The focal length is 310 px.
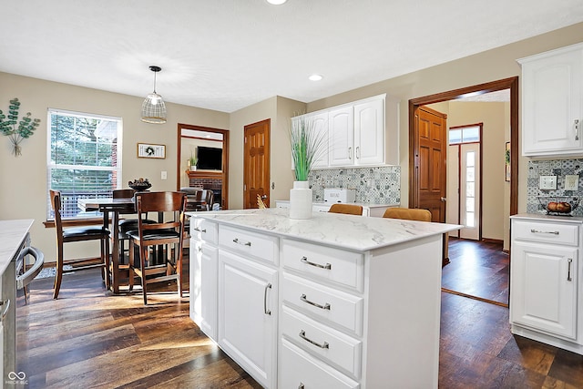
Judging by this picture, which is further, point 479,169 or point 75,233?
point 479,169

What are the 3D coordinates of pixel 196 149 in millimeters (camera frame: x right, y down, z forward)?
(-2686, -1259, 8719)

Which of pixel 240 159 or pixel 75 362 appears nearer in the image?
pixel 75 362

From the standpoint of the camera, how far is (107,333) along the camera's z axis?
90.1 inches

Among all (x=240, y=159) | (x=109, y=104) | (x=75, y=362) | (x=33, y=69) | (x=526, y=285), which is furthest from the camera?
(x=240, y=159)

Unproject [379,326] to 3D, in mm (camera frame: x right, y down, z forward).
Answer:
(326, 489, 1145)

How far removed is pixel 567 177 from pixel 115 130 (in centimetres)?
550

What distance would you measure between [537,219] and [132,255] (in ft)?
11.9

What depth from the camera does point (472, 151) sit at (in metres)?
6.33

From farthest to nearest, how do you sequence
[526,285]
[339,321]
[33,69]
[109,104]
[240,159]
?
[240,159] > [109,104] > [33,69] > [526,285] > [339,321]

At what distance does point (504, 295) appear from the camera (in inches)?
124

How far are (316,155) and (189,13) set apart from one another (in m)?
2.50

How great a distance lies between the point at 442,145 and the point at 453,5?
8.20 ft

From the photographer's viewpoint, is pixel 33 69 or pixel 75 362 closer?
pixel 75 362

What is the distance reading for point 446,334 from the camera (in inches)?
92.5

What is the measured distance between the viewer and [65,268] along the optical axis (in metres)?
3.94

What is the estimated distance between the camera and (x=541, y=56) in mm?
2457

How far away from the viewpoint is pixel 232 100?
5.00m

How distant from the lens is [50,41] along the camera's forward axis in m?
2.95

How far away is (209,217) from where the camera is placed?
2037 millimetres

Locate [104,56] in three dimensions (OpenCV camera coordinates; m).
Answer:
(-1.98, -1.46, 3.26)

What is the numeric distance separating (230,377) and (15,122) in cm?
420

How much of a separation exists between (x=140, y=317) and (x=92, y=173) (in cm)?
289
